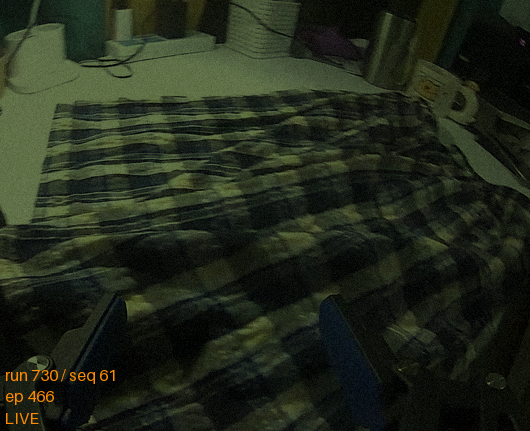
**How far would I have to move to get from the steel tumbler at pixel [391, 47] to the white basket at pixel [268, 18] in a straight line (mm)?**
233

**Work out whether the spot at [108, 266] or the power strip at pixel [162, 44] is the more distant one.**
power strip at pixel [162, 44]

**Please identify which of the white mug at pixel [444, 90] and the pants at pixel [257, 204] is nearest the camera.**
pants

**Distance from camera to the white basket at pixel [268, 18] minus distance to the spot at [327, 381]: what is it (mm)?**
341

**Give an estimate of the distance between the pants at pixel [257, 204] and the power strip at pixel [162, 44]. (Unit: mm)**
404

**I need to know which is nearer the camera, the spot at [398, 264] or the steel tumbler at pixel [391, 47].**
spot at [398, 264]

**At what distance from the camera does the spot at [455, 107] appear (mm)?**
549

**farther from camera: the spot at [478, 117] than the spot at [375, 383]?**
yes

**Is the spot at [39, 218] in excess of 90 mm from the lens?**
yes

